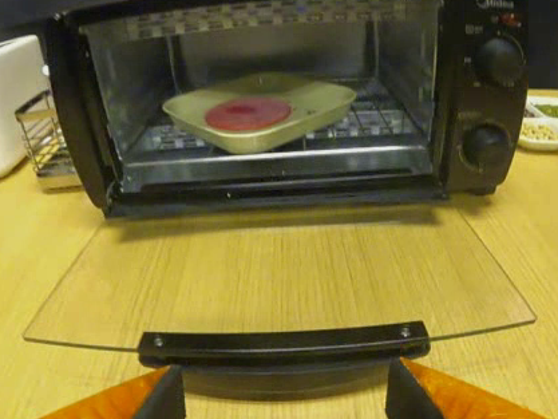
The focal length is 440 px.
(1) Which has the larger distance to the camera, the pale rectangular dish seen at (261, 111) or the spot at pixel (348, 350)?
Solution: pale rectangular dish seen at (261, 111)
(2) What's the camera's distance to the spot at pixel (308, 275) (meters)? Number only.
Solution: 0.269
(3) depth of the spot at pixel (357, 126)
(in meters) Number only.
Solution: 0.358
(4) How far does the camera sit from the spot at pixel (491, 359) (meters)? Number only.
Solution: 0.194
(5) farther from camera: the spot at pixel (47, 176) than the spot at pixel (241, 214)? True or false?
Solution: True.
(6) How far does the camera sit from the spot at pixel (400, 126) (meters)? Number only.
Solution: 0.350
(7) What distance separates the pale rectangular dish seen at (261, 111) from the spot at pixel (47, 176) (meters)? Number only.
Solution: 0.224
